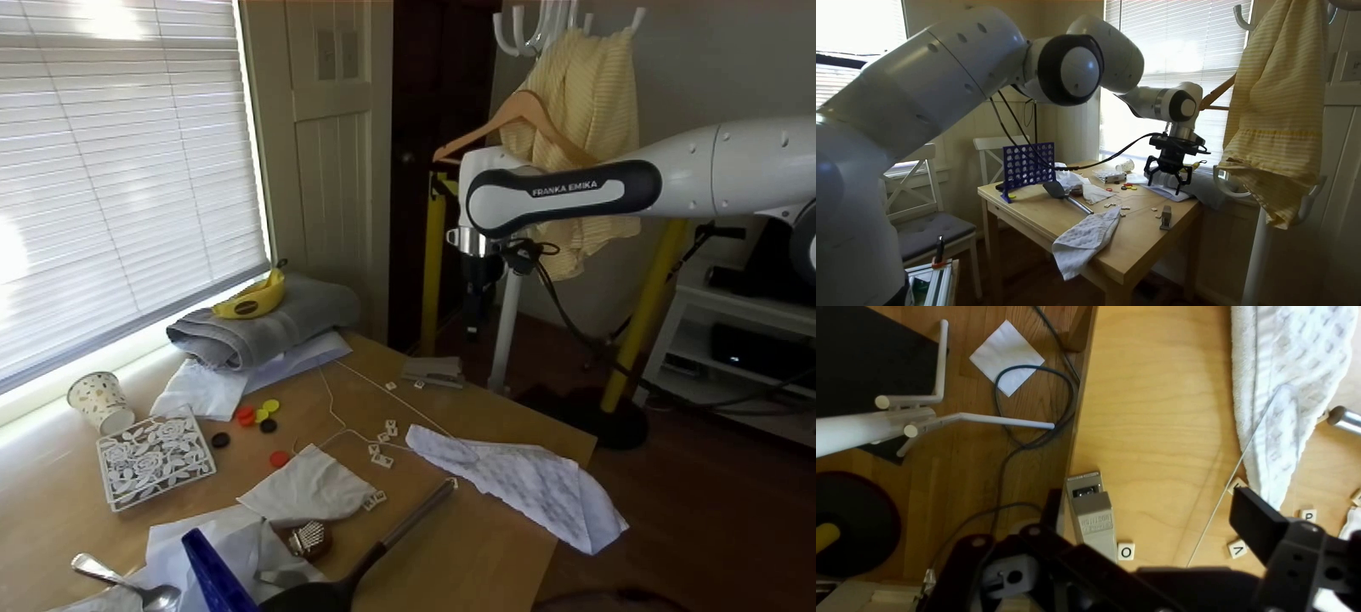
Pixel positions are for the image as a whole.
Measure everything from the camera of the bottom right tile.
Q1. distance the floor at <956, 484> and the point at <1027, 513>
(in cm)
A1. About 25.2cm

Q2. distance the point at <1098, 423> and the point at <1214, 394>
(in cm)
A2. About 11.8cm

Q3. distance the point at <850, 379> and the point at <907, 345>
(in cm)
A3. About 19.8cm

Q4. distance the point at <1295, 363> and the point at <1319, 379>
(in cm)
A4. About 3.2cm

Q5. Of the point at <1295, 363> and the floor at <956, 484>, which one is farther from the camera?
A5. The floor at <956, 484>

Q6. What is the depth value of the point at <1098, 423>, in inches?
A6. About 11.7in

